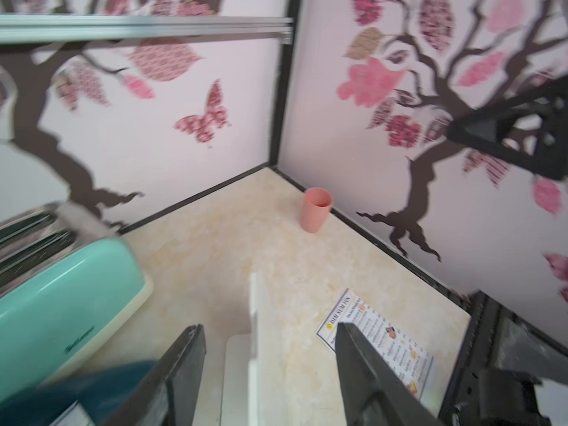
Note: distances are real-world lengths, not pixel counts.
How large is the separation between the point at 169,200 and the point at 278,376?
0.543 m

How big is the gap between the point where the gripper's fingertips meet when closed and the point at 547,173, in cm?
21.1

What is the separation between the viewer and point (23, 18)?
32.0 cm

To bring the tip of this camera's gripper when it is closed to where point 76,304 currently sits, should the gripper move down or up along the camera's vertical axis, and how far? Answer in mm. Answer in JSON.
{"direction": "down", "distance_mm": 82}

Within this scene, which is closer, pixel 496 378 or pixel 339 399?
pixel 496 378

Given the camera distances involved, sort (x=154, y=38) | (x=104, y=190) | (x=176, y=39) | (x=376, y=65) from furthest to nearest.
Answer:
(x=376, y=65), (x=104, y=190), (x=176, y=39), (x=154, y=38)

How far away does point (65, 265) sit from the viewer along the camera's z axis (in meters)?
0.316

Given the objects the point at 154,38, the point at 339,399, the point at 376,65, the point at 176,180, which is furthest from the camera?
the point at 176,180

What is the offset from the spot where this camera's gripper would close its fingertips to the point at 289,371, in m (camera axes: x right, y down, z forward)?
(0.015, 0.226, 0.353)

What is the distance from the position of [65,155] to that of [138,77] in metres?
0.215

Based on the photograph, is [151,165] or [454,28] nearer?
[454,28]

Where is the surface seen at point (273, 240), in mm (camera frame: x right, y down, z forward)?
(-30, 68, 655)

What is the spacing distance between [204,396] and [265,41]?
80.6 centimetres

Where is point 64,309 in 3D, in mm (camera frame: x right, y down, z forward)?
(-320, 132, 328)

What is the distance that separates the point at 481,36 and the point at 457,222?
0.372 metres

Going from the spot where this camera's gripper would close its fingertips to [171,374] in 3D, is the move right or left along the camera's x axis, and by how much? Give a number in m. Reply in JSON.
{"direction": "left", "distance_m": 0.025}

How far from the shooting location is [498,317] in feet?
1.979

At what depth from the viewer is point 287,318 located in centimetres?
51.6

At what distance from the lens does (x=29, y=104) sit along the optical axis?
0.377 metres

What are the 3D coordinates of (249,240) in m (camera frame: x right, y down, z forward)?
(-0.095, 0.068, 0.639)

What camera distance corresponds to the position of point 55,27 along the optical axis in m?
0.346

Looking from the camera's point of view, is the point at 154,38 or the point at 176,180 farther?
the point at 176,180

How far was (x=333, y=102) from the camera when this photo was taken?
69.2 cm

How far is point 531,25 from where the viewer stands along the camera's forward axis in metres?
0.413

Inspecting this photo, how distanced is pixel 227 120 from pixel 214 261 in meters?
0.408

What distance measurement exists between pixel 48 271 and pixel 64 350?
0.454ft

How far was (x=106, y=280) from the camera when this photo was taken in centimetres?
37.5
